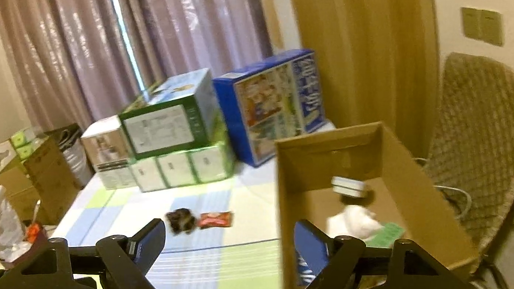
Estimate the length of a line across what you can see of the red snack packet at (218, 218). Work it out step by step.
Physical span ≈ 6.8 cm
Endpoints: (199, 220), (232, 218)
Apparent span = √((232 - 199)² + (220 - 218)²) = 33 px
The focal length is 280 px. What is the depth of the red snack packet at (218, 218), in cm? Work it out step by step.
Distance = focal length × physical span / apparent span = 280 × 6.8 / 33 = 57.7 cm
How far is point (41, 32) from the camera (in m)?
1.411
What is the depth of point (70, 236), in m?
0.619
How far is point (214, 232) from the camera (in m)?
0.532
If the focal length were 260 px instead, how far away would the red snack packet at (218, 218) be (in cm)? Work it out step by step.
Distance = focal length × physical span / apparent span = 260 × 6.8 / 33 = 53.6 cm
